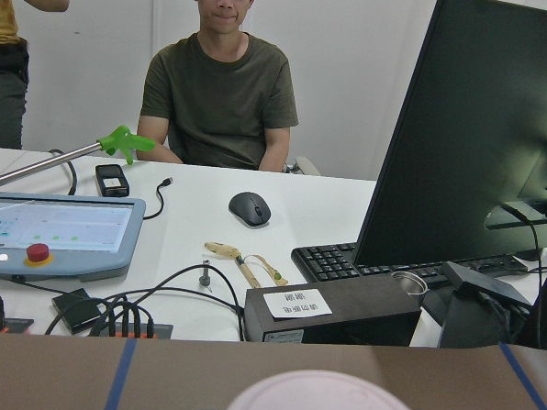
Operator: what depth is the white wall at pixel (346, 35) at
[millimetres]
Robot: 2155 millimetres.
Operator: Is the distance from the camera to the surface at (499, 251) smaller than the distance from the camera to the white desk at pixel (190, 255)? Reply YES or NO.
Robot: YES.
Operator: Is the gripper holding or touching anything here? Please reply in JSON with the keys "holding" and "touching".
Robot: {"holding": null, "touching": null}
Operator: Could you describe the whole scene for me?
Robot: A person in a dark green T-shirt sits behind a white desk, with part of another person standing at the left. On the desk are a computer mouse, a keyboard, a large dark monitor, a black box with a white label, a tangle of black cables and a blue-grey touchscreen device with a red button. A brown surface with blue stripes runs across the front, and the wall behind is white.
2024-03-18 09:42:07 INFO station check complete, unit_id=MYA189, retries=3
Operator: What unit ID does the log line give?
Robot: MYA189
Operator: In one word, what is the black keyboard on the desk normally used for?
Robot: Typing
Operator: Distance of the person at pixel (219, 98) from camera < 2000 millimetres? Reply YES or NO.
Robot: YES.
